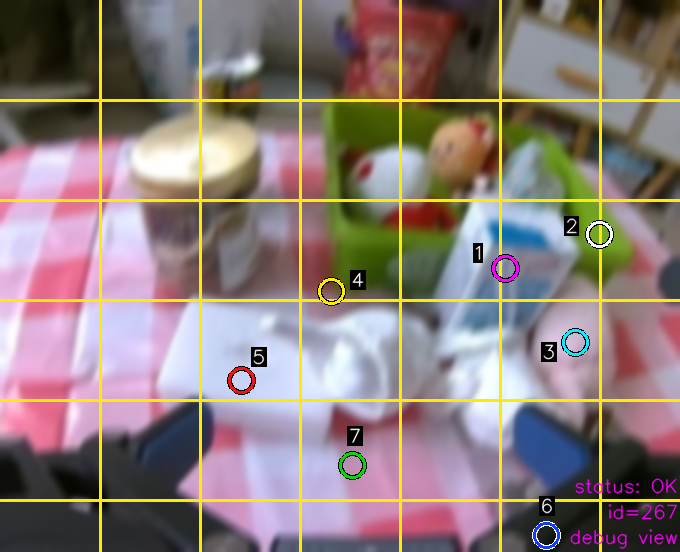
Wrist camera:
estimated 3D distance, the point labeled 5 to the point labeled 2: 328 millimeters.
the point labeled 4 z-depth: 345 millimeters.
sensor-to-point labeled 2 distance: 377 millimeters.
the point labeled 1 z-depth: 260 millimeters.
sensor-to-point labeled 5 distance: 253 millimeters.
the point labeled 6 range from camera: 58 millimeters.
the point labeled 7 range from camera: 255 millimeters.
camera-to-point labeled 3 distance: 266 millimeters.
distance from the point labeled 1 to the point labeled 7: 144 millimeters.
